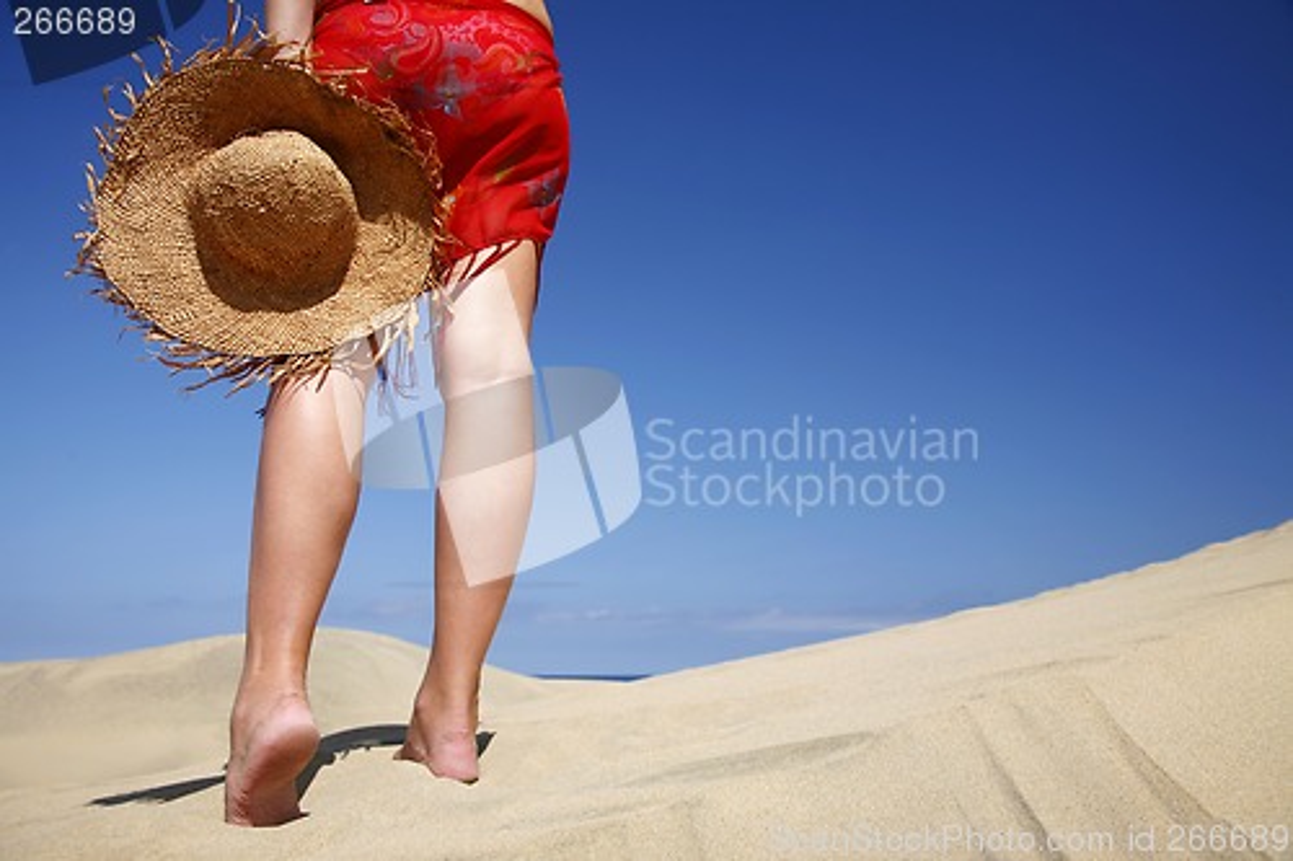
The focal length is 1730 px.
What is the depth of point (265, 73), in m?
1.917
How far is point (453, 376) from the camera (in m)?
1.962
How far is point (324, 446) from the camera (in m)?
1.844
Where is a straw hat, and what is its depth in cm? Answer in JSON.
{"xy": [259, 218], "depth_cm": 190.7}
